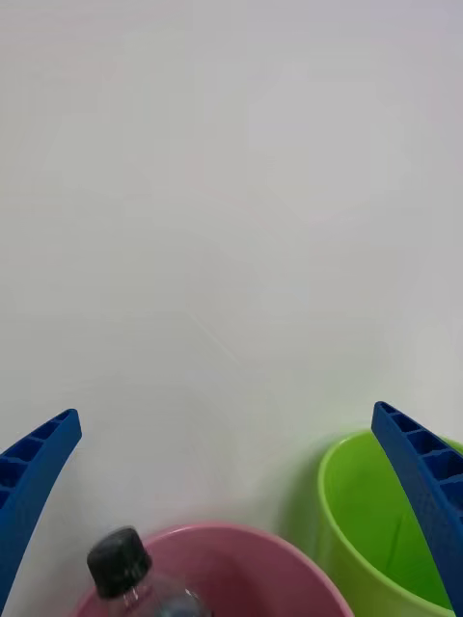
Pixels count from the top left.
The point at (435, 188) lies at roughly 32 cm from the camera.
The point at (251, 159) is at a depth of 22 cm.
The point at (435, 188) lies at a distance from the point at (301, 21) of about 18 cm.
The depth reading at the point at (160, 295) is 21 cm.
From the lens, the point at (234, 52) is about 20 cm away.
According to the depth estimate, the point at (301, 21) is 22 cm from the camera.
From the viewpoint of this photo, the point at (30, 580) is 21 cm away.
